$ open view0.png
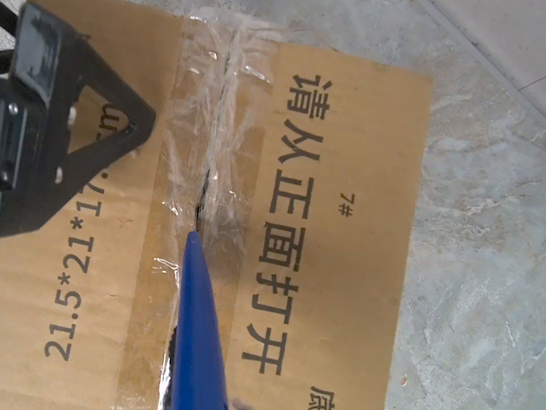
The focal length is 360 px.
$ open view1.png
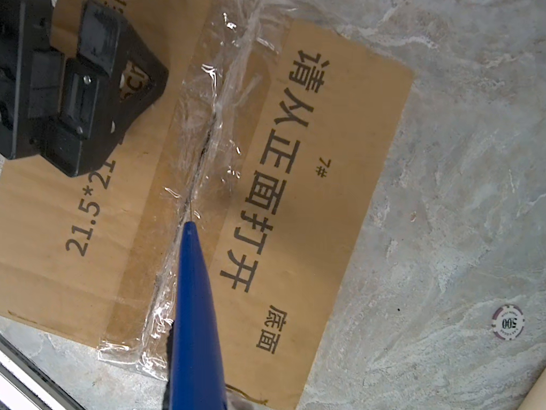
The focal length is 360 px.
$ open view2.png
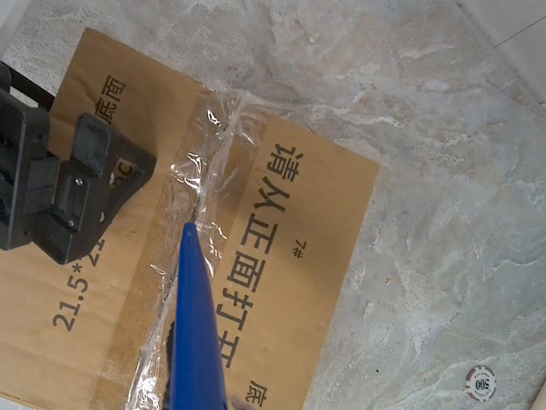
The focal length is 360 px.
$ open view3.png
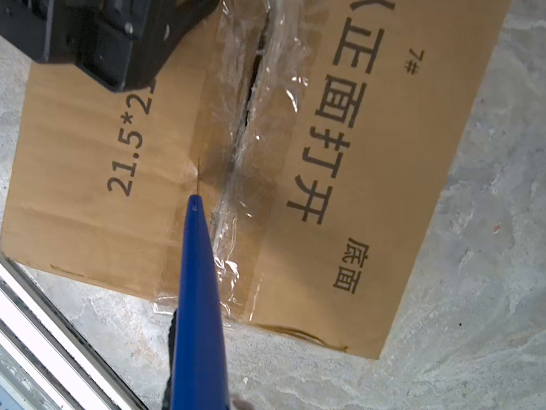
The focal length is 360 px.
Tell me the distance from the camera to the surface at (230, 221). Approximately 18.9 centimeters.
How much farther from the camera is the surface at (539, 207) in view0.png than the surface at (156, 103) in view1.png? 26.3 centimeters.
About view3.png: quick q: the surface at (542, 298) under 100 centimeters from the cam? Yes.
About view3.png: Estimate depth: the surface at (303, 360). Approximately 39.9 centimeters.
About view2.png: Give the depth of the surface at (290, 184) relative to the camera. Approximately 24.6 centimeters.
